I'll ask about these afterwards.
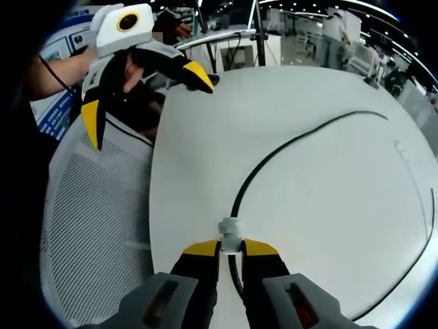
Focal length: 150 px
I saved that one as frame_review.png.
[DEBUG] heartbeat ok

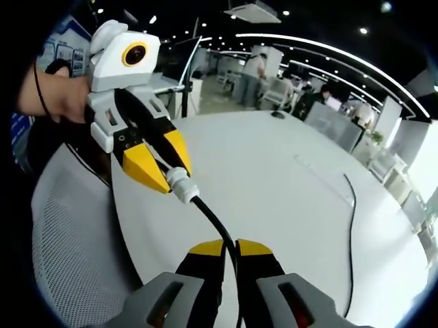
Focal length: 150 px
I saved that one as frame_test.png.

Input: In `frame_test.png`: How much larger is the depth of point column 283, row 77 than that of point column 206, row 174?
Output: 209.6 centimeters
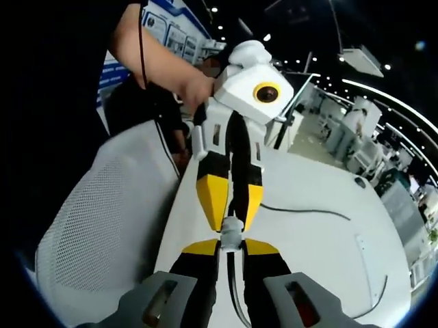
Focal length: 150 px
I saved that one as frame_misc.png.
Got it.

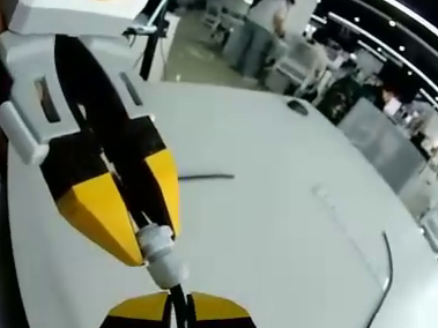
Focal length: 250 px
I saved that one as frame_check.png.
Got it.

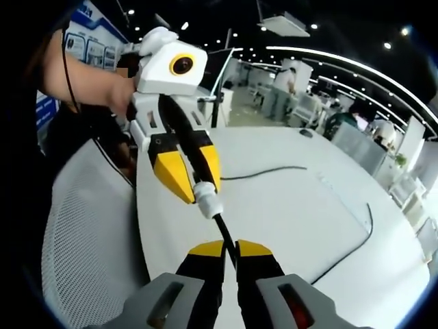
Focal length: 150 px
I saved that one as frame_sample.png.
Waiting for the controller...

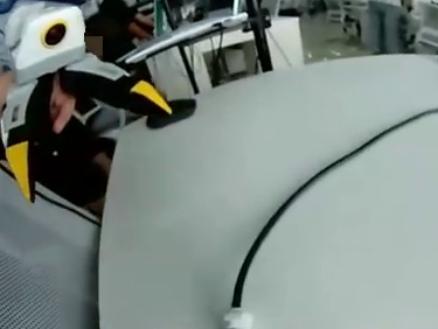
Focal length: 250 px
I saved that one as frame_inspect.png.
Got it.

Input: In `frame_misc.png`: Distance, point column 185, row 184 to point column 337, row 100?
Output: 557.3 centimeters
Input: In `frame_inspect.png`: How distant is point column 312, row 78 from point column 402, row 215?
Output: 36.6 centimeters
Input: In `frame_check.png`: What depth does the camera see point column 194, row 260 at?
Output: 29.3 centimeters
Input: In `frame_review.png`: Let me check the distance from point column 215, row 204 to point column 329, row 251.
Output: 16.5 centimeters
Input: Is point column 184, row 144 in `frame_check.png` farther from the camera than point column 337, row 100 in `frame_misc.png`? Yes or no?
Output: no
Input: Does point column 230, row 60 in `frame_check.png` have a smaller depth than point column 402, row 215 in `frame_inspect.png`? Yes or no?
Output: no
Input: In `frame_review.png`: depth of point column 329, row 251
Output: 12.3 centimeters
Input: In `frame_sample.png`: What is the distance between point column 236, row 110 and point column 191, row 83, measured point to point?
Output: 383.0 centimeters
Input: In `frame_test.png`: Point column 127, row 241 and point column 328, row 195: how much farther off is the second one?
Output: 18.3 centimeters
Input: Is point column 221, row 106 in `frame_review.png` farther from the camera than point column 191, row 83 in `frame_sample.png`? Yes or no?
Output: yes
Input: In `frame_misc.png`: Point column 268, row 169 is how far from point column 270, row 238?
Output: 26.4 centimeters
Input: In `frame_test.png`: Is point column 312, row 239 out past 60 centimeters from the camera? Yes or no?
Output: no
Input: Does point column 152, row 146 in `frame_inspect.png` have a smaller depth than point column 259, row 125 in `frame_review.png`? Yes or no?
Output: no
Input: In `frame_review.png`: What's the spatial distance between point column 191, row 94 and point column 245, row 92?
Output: 15.1 centimeters
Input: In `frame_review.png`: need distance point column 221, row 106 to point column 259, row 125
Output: 10.5 centimeters
